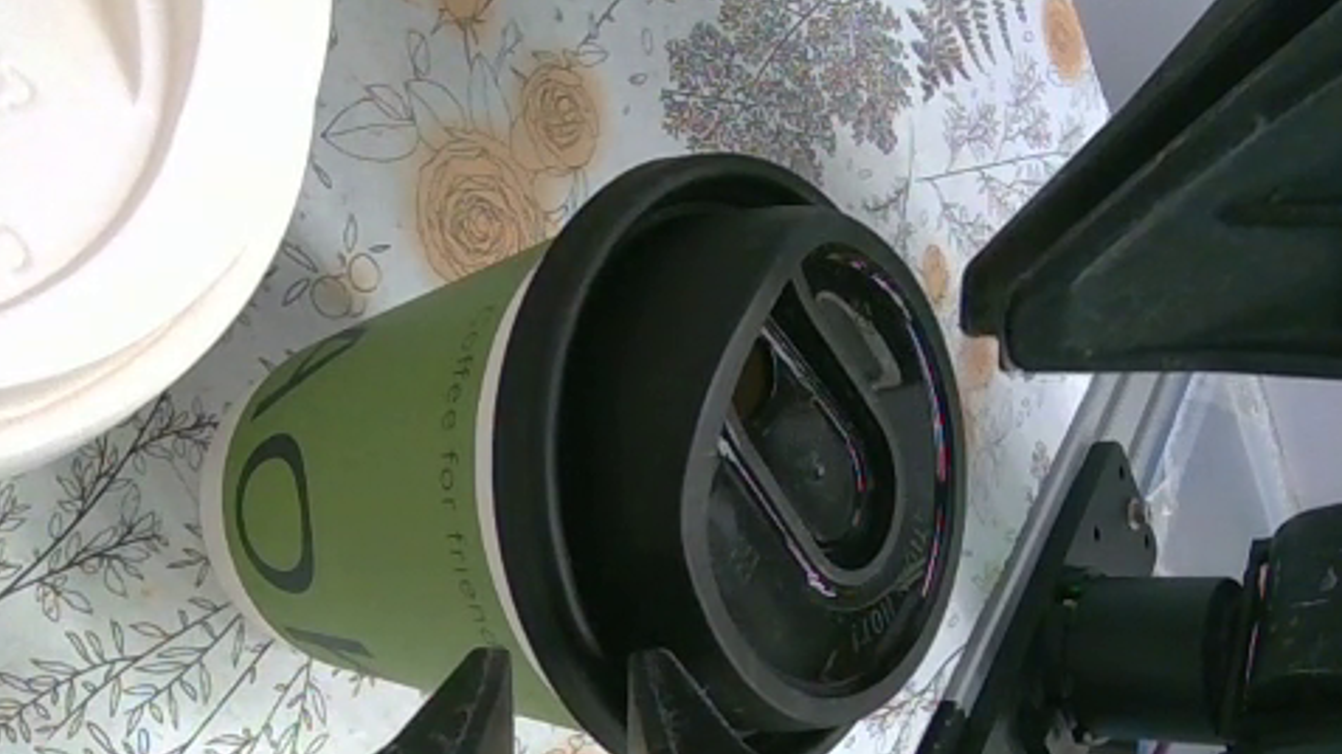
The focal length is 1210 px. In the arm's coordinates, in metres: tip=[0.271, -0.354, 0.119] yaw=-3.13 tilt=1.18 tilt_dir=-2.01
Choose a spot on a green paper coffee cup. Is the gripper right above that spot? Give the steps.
Green paper coffee cup: pixel (361, 490)
Spot straight below the gripper: (564, 657)
Error right in the image ≈ -0.003 m
Error up in the image ≈ 0.024 m
Image right, in the arm's axes = (cos(yaw), sin(yaw)) = (cos(-3.13), sin(-3.13)) = (-1.000, -0.012)
Image up, in the arm's axes = (-sin(yaw), cos(yaw)) = (0.012, -1.000)
Move = error right · image right + error up · image up = -0.003 · (-1.000, -0.012) + 0.024 · (0.012, -1.000) = (0.003, -0.024) m
Target = tip + move = (0.271, -0.354) + (0.003, -0.024) = (0.274, -0.378) m
Length of the move = √(0.003² + (-0.024)²) = 0.024 m
Lined up (within 0.02 m)? 0.024 ≥ 0.02, so no
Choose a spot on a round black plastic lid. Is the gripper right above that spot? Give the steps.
Round black plastic lid: pixel (766, 485)
Spot straight below the gripper: (564, 657)
Error right in the image ≈ 0.025 m
Error up in the image ≈ 0.023 m
Image right, in the arm's axes = (cos(yaw), sin(yaw)) = (cos(-3.13), sin(-3.13)) = (-1.000, -0.012)
Image up, in the arm's axes = (-sin(yaw), cos(yaw)) = (0.012, -1.000)
Move = error right · image right + error up · image up = 0.025 · (-1.000, -0.012) + 0.023 · (0.012, -1.000) = (-0.025, -0.023) m
Target = tip + move = (0.271, -0.354) + (-0.025, -0.023) = (0.246, -0.377) m
Length of the move = √((-0.025)² + (-0.023)²) = 0.034 m
Lined up (within 0.02 m)? 0.034 ≥ 0.02, so no
